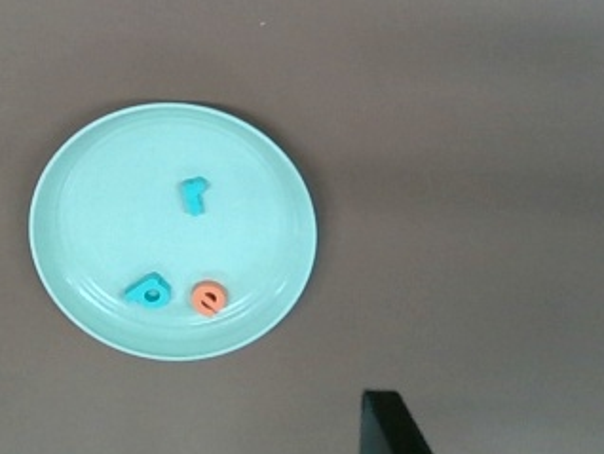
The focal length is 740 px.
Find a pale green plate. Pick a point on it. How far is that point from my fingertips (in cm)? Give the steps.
Where the fingertips would meet: at (153, 407), depth: about 16.4 cm
Pale green plate: at (97, 217), depth: about 52.8 cm
Ahead = object depth - fingertip depth = 52.8 - 16.4 = 36.4 cm
Right of the fingertips: about -6.4 cm
Down from the fingertips: about -0.4 cm
Straight-line distance = sqrt(ahead^2 + right^2 + down^2) = sqrt(36.4^2 + (-6.4)^2 + (-0.4)^2) = 37.0 cm
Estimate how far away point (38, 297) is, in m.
0.56
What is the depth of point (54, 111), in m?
0.51
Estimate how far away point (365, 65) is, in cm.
48.1
